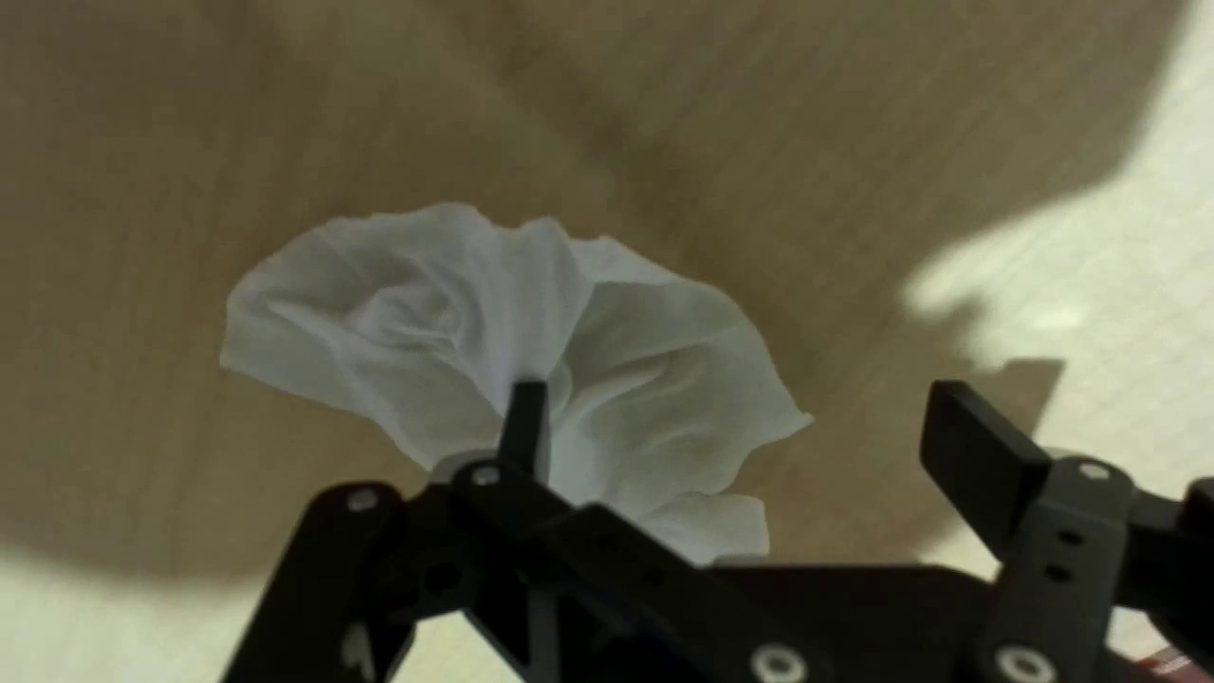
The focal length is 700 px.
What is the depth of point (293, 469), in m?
0.21
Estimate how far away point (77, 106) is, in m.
0.15
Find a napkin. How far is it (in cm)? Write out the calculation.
Location: (616, 370)
Endpoints: (252, 270), (773, 442)
Apparent span = √((773 - 252)² + (442 - 270)²) = 549 px
Physical span ≈ 13.8 cm
Depth = focal length × physical span / apparent span = 700 × 13.8 / 549 = 17.6 cm
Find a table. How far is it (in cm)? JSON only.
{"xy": [1129, 284], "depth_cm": 16.0}
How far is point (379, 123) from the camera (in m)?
0.14
